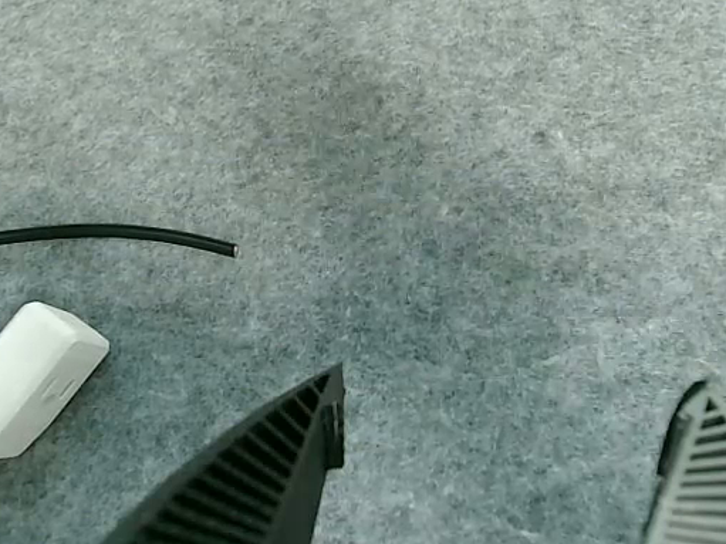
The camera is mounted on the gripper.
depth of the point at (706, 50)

about 25.4 centimeters

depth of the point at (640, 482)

about 19.0 centimeters

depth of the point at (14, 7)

about 30.0 centimeters

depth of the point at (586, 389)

about 20.3 centimeters

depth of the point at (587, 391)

about 20.3 centimeters

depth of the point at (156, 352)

about 22.3 centimeters

